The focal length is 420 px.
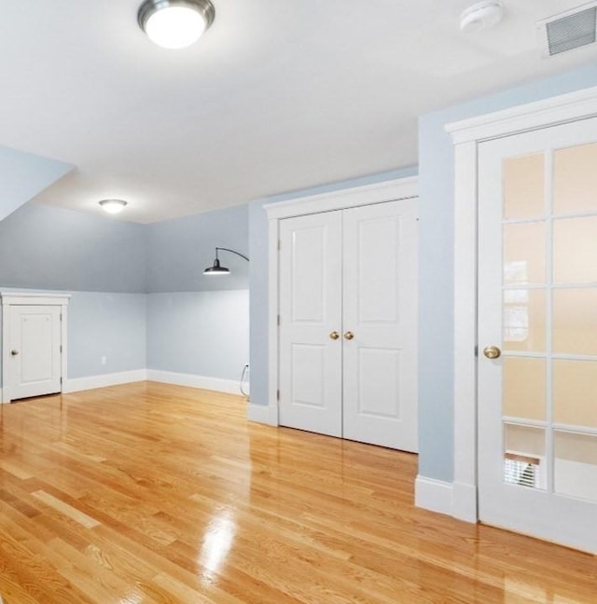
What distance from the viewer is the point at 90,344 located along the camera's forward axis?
20.2ft

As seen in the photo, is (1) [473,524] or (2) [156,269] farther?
(2) [156,269]

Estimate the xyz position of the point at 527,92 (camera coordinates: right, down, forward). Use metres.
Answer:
(1.21, -1.11, 2.24)

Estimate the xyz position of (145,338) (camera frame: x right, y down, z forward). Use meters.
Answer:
(-2.50, 0.60, 6.88)

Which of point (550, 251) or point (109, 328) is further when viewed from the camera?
point (109, 328)

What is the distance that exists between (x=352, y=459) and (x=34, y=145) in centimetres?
331

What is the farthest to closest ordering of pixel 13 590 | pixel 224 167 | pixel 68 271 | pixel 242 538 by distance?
pixel 68 271
pixel 224 167
pixel 242 538
pixel 13 590

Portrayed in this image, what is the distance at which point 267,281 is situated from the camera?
4.34m

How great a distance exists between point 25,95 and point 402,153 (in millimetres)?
2450

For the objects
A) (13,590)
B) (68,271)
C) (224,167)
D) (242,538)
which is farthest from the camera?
(68,271)

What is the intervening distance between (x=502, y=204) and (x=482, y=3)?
101 centimetres

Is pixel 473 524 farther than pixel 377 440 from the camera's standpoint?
No

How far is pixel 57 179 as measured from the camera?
3375 millimetres

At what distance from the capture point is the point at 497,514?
2.28 meters

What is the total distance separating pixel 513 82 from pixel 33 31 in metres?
2.29

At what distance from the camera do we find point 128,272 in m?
6.26

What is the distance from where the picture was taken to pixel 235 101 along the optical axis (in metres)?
2.38

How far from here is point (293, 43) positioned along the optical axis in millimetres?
1864

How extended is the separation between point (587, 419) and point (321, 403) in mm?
2301

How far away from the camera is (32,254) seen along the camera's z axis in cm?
512

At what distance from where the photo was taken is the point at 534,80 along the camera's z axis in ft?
7.22

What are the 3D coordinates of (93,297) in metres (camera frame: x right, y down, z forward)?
(-3.01, -0.06, 6.21)

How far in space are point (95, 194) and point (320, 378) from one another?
9.59 ft
